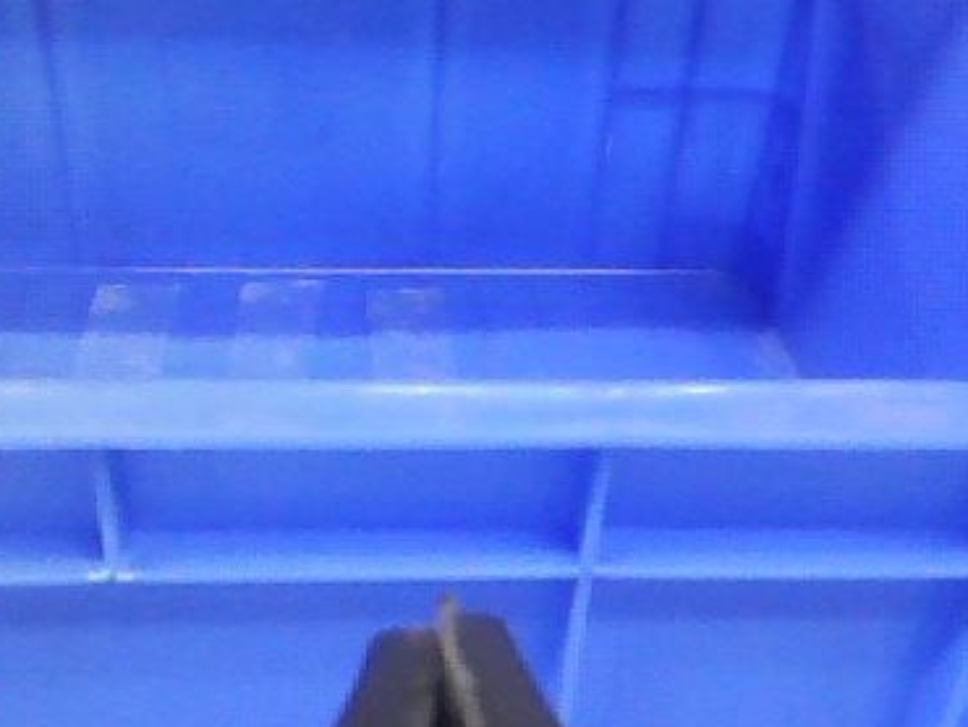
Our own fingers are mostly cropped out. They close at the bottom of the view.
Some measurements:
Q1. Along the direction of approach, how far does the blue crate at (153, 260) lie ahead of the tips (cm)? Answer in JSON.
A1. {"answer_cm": 37.4}

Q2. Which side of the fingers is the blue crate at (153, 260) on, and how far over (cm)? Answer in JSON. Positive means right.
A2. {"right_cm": -10.2}

